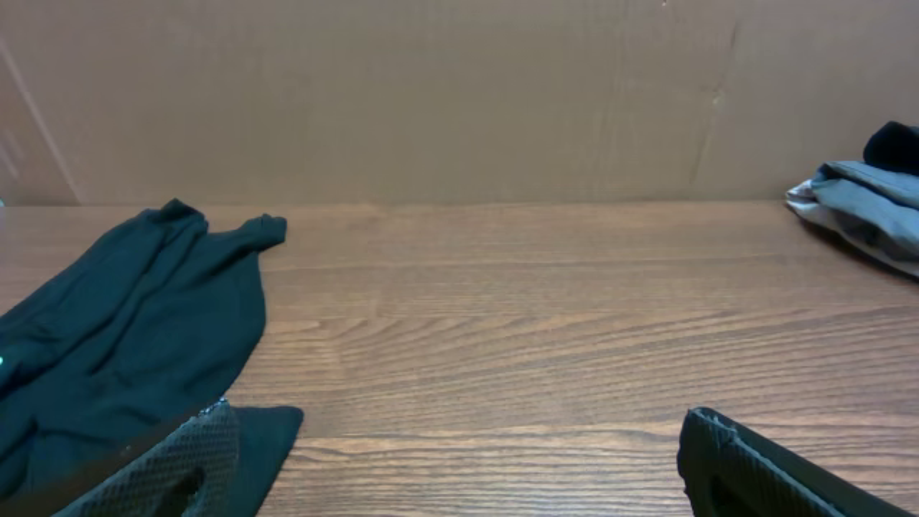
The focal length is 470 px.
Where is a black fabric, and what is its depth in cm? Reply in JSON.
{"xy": [892, 150], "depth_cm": 51.1}
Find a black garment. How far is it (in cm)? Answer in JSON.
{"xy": [129, 339], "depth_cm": 35.6}
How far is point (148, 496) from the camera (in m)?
0.070
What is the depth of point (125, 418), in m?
0.289
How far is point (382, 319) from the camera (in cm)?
40.0
